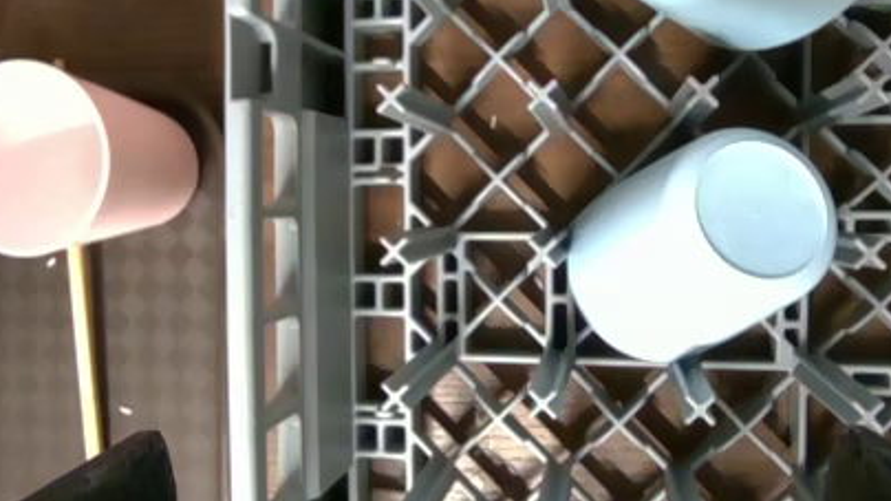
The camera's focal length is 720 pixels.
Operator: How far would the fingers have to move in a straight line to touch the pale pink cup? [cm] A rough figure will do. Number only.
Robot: 32
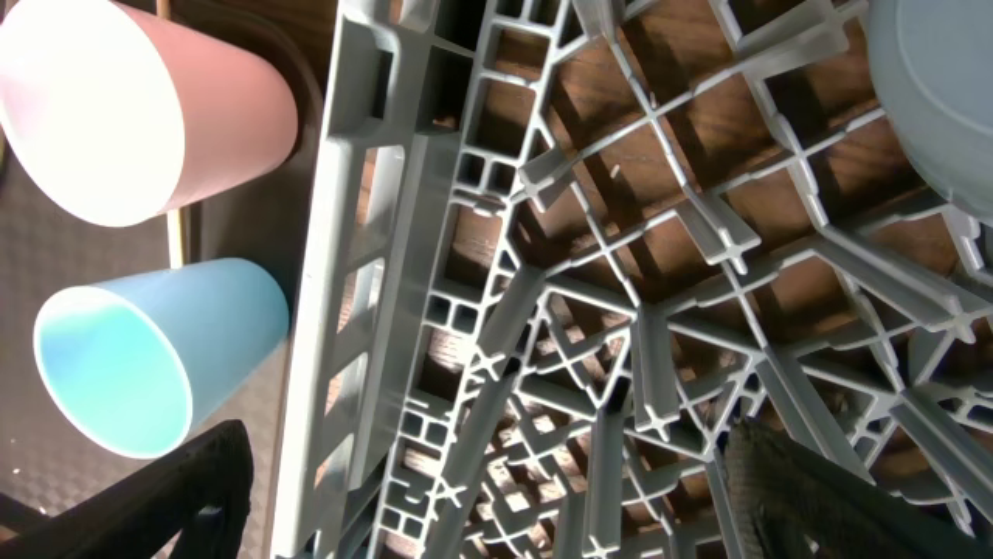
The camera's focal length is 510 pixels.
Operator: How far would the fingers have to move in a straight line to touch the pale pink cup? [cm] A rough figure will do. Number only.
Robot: 16
